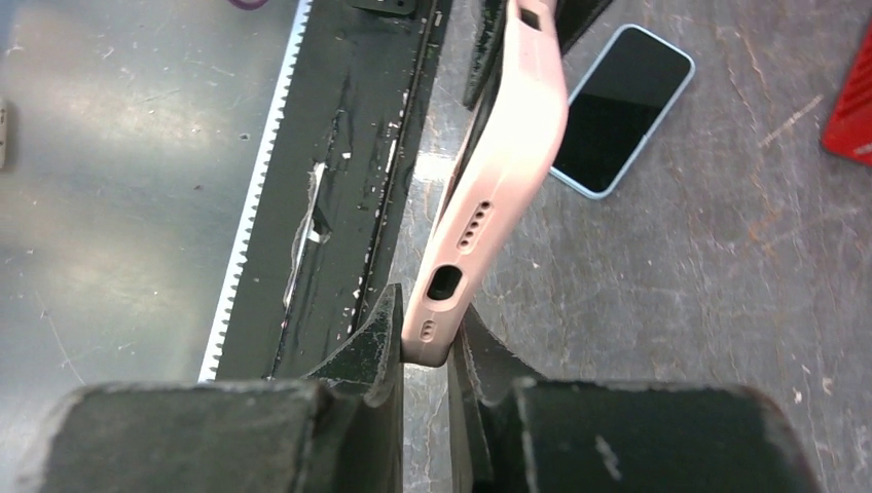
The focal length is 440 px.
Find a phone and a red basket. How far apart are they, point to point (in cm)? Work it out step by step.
Phone: at (637, 77), depth ~ 38.5 cm
Red basket: at (845, 141), depth ~ 34.5 cm
Difference in the image plane ~ 15.9 cm
Depth difference = 38.5 - 34.5 = 4.0 cm
Straight-line distance = sqrt(difference in the image plane**2 + depth difference**2) = sqrt(15.9**2 + 4.0**2) = 16.4 cm
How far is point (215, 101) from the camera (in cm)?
42.9
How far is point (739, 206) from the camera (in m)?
0.38
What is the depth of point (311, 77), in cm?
42.2
